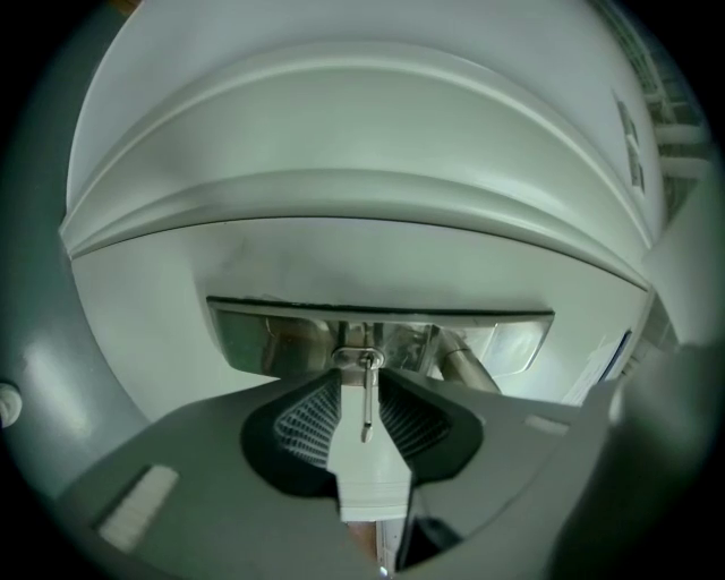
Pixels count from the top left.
### Tell me if the polished steel door lock at x=258, y=341 is nearer to the camera than 0.18m. Write 1 for yes and 0 for no.
1

### How much greater is the camera distance to the spot at pixel x=431, y=335 than to the spot at pixel x=406, y=160, in meters?
0.039m

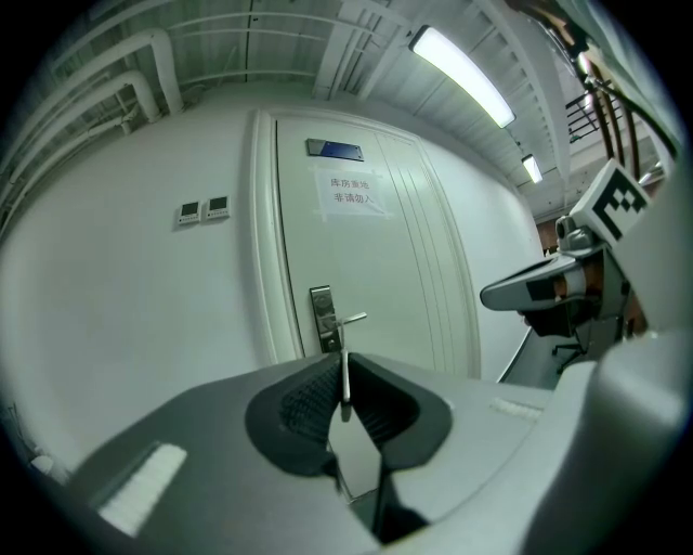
### Tell me if the lock plate at x=322, y=318 is nearer to the camera than 1.1m. Write 1 for yes and 0 for no.
1

